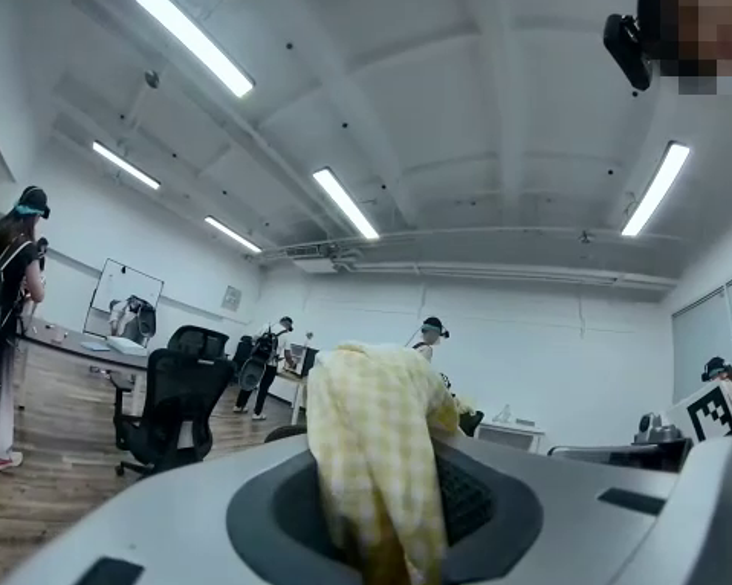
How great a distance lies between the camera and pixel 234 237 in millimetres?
4152

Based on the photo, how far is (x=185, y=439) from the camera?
3.181 ft

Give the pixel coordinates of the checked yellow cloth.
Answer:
(375, 468)

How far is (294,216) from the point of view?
4346mm

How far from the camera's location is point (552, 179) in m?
2.396

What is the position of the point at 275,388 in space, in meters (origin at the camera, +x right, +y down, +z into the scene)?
(-1.973, 2.059, 4.583)

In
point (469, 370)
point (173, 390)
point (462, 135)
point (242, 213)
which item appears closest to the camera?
point (173, 390)

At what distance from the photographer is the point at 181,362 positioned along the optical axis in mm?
972

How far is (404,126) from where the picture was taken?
2.470 meters

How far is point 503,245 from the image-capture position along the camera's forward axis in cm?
341.2

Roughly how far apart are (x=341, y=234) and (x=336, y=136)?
1.985m

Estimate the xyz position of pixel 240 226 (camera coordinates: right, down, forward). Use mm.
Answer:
(-2717, -1453, 4660)

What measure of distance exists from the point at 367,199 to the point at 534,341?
134.67 inches

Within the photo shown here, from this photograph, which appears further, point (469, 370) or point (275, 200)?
point (275, 200)

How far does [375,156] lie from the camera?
2.925m

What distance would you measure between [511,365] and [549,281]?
1.490 meters

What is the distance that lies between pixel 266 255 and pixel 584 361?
651.3 centimetres

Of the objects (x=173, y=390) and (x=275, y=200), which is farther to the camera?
(x=275, y=200)
